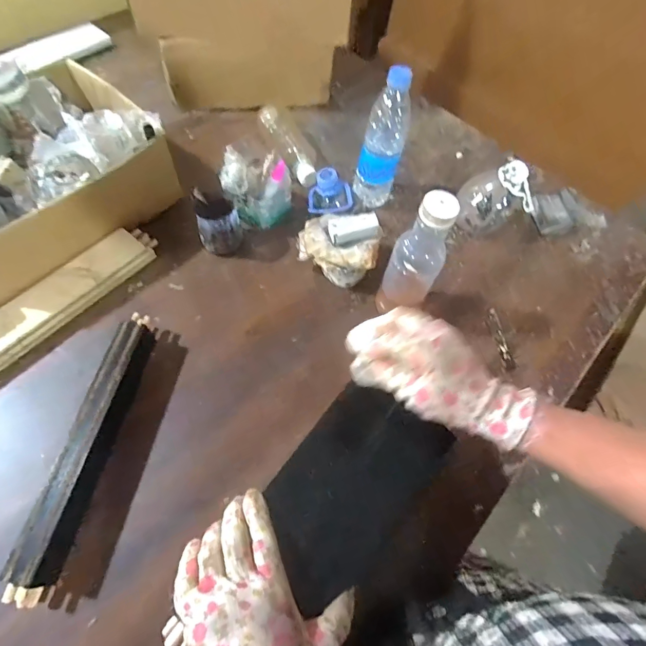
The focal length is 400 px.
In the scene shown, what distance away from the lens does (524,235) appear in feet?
2.289

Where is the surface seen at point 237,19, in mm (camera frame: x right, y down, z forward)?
(-141, -502, 663)

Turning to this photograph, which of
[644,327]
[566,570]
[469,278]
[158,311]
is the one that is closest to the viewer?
[158,311]

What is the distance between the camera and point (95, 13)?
45.37 inches

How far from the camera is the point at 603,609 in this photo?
0.768ft

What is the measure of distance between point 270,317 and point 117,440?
24.4 centimetres

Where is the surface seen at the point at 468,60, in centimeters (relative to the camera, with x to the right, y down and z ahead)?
(60.0, -108.2, 165.4)

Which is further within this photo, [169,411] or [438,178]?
[438,178]

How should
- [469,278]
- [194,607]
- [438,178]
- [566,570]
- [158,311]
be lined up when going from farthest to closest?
[566,570] → [438,178] → [469,278] → [158,311] → [194,607]

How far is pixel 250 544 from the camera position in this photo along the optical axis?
0.319 meters

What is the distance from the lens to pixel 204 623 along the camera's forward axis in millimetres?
289

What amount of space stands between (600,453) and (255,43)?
0.769 metres

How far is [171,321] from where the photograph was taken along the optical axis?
0.562m

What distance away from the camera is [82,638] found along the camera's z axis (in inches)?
15.44

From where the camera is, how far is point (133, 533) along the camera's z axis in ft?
1.432

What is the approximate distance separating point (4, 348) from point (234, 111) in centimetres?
56.8

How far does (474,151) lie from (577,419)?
62.4cm

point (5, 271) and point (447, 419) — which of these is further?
point (5, 271)

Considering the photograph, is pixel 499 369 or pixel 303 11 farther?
pixel 303 11

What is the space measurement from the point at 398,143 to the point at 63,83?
1.780 feet

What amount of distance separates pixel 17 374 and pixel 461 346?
53.3 cm

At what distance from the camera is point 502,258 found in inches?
26.40

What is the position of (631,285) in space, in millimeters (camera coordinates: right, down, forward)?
(504, -62, 655)
